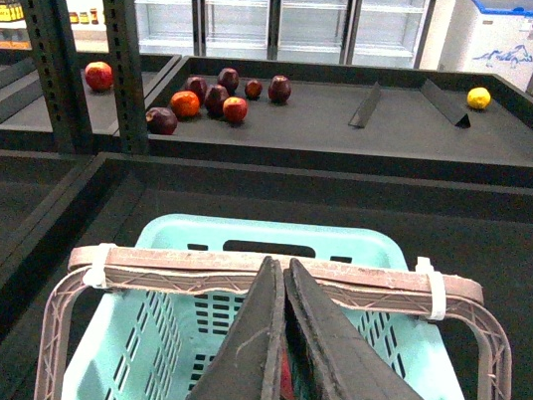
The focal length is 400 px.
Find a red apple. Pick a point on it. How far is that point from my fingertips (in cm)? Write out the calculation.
Where the fingertips would meet: pixel (278, 268), depth ≈ 10.2 cm
Red apple: pixel (235, 107), depth ≈ 119.3 cm
Forward = object depth − fingertip depth = 119.3 − 10.2 = 109.1 cm
Right of the fingertips ≈ -3.5 cm
Down from the fingertips ≈ -25.1 cm
Distance = √(forward² + right² + down²) = √(109.1² + (-3.5)² + (-25.1)²) = 112.0 cm
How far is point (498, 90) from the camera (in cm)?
142.2
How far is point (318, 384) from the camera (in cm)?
6.7
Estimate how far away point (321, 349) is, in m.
0.067
